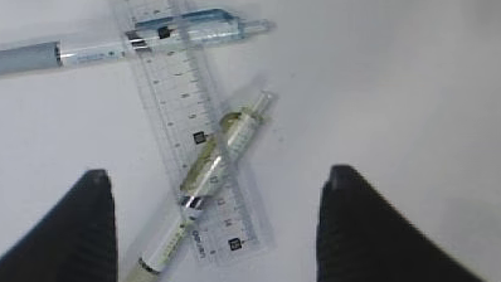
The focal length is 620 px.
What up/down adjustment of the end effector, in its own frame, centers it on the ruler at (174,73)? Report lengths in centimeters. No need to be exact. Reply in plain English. The up/down move of the end effector in its own frame that lines it up with the ruler at (174,73) is 5 cm down.
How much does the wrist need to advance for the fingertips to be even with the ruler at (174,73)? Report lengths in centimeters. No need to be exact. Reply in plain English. The along-axis distance from the fingertips to the ruler at (174,73) works out to 16 cm.
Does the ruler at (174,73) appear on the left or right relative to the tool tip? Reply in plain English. The lateral correction needed for the ruler at (174,73) is to the left.
